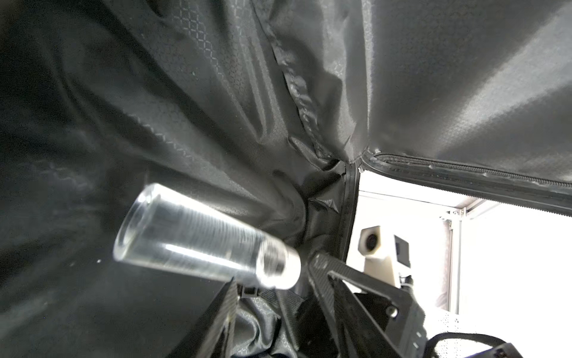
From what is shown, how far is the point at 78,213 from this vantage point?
0.305 feet

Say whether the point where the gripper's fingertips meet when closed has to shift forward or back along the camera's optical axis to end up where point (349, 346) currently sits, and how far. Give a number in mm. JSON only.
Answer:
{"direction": "back", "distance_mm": 19}

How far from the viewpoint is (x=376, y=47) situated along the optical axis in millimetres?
159

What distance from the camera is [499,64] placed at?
0.14 m

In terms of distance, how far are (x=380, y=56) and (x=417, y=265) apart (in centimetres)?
66.7

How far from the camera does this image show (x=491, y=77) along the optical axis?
14.8 centimetres

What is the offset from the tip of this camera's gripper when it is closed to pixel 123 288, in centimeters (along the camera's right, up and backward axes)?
(-9.3, -0.9, -2.3)

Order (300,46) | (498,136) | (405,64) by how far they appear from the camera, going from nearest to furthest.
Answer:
1. (300,46)
2. (405,64)
3. (498,136)

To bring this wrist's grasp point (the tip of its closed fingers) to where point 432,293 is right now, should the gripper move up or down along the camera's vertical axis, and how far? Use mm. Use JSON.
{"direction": "down", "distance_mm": 266}

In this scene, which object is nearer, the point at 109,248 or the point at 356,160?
the point at 109,248

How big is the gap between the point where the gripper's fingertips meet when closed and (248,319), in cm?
15.0

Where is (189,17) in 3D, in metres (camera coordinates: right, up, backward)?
(-0.058, 0.091, -0.122)

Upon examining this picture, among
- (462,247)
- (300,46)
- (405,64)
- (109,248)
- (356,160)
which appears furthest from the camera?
(462,247)

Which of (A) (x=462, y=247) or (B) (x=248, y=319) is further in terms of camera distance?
(A) (x=462, y=247)

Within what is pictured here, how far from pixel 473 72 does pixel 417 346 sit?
186mm

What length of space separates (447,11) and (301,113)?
0.12 metres

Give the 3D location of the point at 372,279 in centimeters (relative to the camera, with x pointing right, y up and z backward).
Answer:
(6.3, -6.9, -14.6)

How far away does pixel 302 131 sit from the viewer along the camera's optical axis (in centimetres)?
23.8

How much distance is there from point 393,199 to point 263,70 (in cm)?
68.4

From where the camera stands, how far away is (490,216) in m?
0.57

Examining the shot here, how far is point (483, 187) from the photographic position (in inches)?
9.76

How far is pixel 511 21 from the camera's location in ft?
0.39

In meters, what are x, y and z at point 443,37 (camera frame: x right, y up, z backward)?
(0.109, 0.090, -0.138)

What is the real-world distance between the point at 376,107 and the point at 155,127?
0.673ft

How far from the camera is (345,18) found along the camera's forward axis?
0.403 feet

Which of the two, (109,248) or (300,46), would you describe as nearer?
(109,248)

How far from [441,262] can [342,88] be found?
26.81 inches
